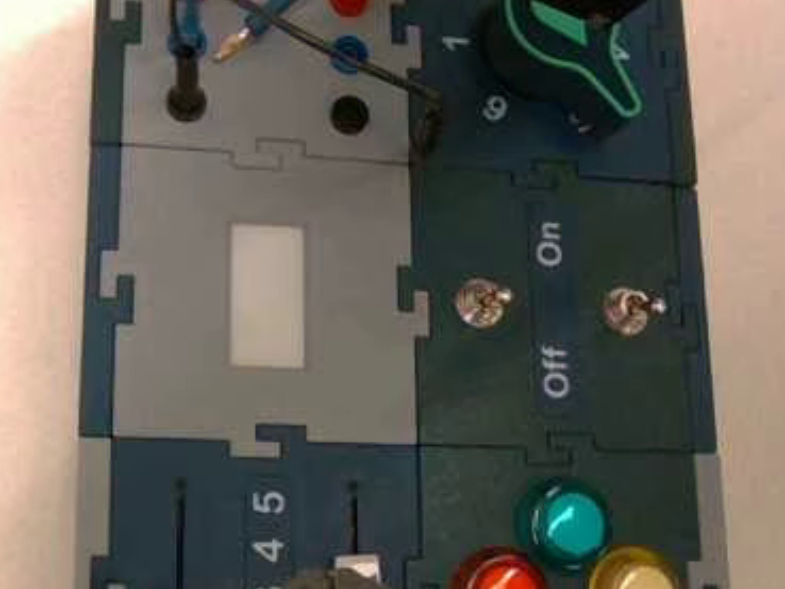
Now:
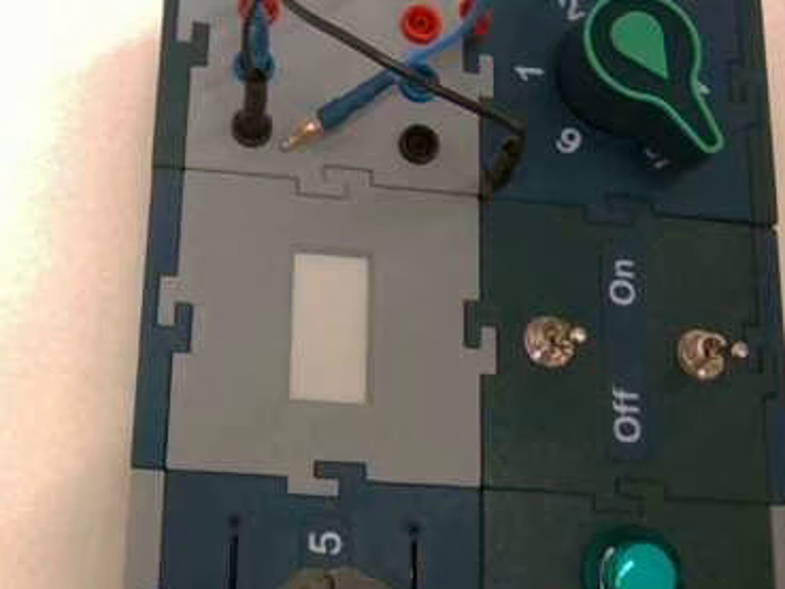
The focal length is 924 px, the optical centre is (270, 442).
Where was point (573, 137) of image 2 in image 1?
[499, 104]
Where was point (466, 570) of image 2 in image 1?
[405, 525]
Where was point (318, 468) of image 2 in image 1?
[259, 431]
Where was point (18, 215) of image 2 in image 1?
out of view
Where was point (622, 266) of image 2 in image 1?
[548, 229]
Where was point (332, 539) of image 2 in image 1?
[276, 498]
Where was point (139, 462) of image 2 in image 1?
[86, 431]
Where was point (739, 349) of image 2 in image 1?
[660, 305]
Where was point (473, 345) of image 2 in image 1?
[407, 309]
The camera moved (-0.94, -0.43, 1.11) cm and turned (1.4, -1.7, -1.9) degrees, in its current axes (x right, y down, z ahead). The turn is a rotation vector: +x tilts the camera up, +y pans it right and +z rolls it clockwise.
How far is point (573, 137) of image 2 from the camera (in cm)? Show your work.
Match in image 1: (499, 104)
Lens distortion: small
With the camera's turn undone = (499, 104) rotated by (-1.4, 1.7, 1.9) degrees = (537, 135)
Disparity in x = 537 - 573 = -36 px
Pixels from centre = 537 - 270 = 267 px
Depth = (focal length · move right - pixels from centre · move ahead) / disparity = (924 · (-0.94) - 267 · 1.11) / (-36) = (-868.56 - 296.37) / (-36) = -1164.93 / (-36) = 32.4 cm
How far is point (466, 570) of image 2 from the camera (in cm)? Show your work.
Match in image 1: (405, 525)
Lens distortion: small
With the camera's turn undone = (405, 525) rotated by (-1.4, 1.7, 1.9) degrees = (430, 553)
Disparity in x = 430 - 466 = -36 px
Pixels from centre = 430 - 270 = 160 px
Depth = (focal length · move right - pixels from centre · move ahead) / disparity = (924 · (-0.94) - 160 · 1.11) / (-36) = (-868.56 - 177.6) / (-36) = -1046.16 / (-36) = 29.1 cm
